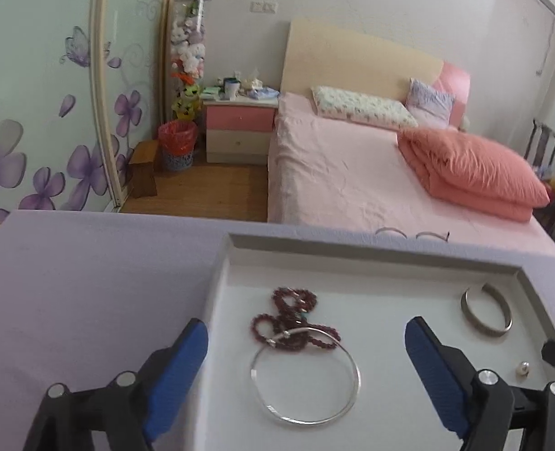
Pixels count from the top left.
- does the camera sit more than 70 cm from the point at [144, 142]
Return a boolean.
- True
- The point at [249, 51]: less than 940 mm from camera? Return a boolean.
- False
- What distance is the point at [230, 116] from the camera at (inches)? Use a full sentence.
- From where the picture was taken, the point at [230, 116] is about 65.7 in away.
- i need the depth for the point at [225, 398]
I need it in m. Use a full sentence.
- The camera is separated from the point at [225, 398] by 0.148 m.
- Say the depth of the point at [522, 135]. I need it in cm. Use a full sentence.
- The point at [522, 135] has a depth from the camera of 192.0 cm.
